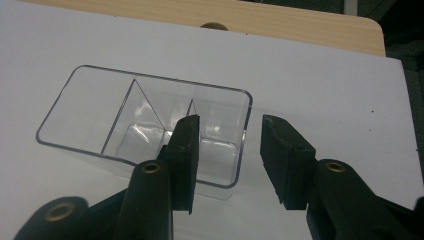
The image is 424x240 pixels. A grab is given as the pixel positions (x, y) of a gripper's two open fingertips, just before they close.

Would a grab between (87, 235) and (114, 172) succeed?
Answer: No

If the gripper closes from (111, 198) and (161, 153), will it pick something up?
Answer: Yes

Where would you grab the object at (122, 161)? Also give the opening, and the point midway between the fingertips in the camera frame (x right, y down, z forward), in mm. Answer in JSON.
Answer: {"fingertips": [[81, 171], [97, 141]], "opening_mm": 25, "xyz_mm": [-96, 29, 171]}

